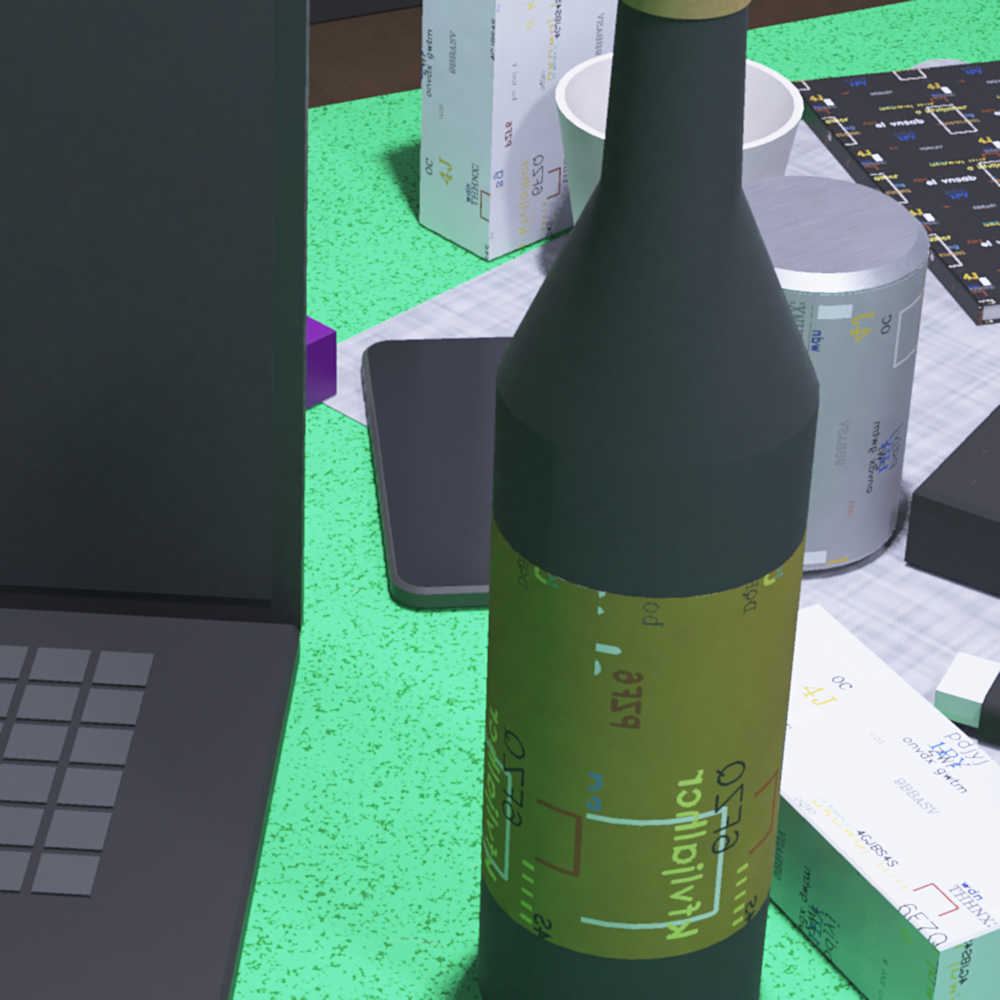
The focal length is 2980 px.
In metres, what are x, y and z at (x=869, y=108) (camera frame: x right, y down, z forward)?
(0.153, -0.163, 1.238)

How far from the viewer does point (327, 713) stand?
0.895 metres

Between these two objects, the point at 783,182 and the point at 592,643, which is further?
the point at 783,182

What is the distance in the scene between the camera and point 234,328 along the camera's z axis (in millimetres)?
872

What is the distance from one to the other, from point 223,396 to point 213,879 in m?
0.151

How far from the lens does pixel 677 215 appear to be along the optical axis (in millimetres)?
658

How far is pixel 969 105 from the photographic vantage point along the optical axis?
1.243 metres

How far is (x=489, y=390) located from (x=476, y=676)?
0.156m

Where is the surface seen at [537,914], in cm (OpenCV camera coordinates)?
(0.9, 10.4, 75.0)

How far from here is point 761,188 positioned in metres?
0.951

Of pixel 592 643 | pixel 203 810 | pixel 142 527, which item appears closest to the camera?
pixel 592 643

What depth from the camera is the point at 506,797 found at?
2.435 feet

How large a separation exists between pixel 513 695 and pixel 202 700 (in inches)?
7.10

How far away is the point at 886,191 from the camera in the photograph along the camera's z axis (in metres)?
1.174

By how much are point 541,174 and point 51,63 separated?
32.7cm

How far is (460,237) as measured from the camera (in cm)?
114.3

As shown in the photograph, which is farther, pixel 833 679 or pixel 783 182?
pixel 783 182

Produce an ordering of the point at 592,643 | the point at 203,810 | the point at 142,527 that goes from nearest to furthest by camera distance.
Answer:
the point at 592,643 < the point at 203,810 < the point at 142,527

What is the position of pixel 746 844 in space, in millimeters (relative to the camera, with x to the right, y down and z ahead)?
(61, 86, 742)

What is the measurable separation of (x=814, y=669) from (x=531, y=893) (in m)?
0.145

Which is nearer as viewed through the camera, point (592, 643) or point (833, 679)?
point (592, 643)

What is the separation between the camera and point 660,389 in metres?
0.665

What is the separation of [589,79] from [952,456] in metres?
0.225
